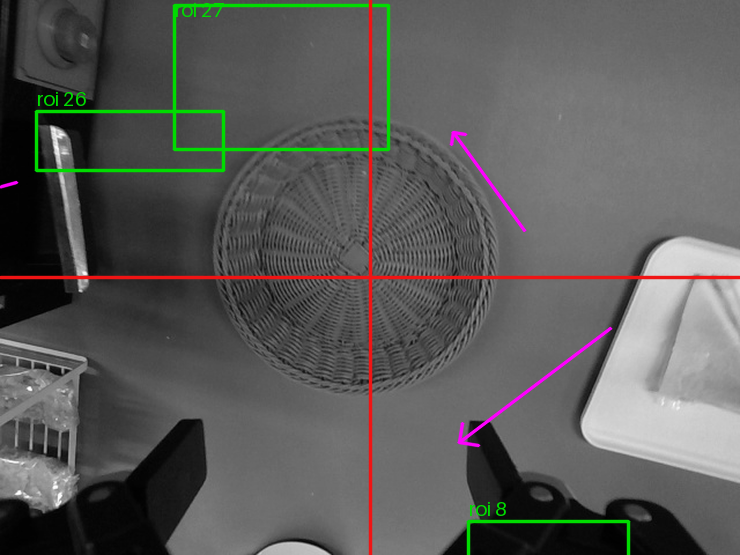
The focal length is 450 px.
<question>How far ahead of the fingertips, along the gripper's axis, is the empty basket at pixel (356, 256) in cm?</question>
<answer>34.9 centimeters.</answer>
